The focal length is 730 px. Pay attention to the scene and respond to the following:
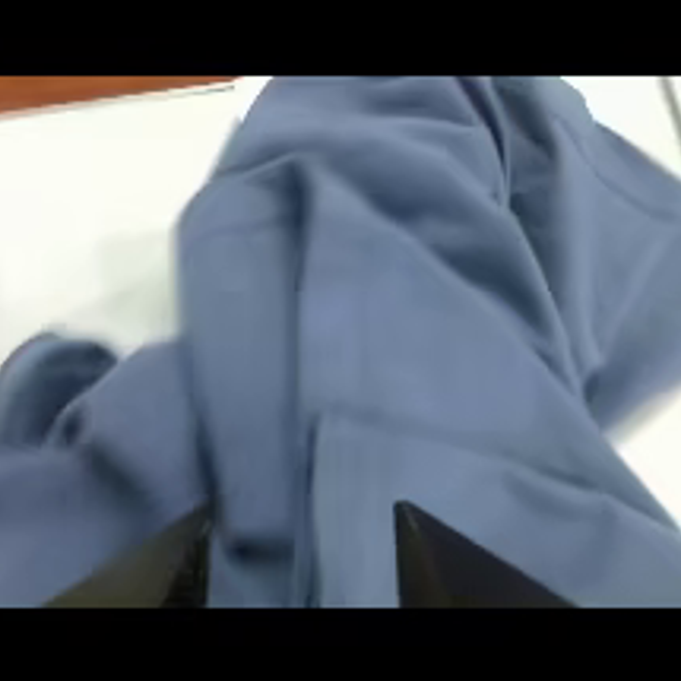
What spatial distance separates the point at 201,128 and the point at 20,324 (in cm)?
16.4

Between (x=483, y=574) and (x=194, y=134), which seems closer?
(x=483, y=574)

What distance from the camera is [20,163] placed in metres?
0.429

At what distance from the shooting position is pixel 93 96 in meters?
0.447

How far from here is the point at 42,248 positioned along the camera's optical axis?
1.330ft

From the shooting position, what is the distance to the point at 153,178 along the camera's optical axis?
0.434 metres

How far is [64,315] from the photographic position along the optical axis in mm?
389

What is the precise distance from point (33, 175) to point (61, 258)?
61 millimetres

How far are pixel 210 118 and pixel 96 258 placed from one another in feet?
0.389

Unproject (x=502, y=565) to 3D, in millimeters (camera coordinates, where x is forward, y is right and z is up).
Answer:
(151, 34, -47)

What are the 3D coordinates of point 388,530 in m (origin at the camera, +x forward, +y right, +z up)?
(0.284, 0.019, -0.075)

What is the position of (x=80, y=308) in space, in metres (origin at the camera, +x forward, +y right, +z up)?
(0.392, -0.142, 0.017)

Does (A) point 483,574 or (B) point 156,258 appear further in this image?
(B) point 156,258

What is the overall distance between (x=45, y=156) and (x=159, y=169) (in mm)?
68

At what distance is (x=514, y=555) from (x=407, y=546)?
0.431 ft

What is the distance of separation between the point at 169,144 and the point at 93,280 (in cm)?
10.4

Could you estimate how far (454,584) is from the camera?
0.479ft

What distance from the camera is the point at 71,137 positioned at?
44.0 cm

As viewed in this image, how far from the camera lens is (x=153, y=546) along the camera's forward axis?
154 mm

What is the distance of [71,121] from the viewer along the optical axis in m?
0.445
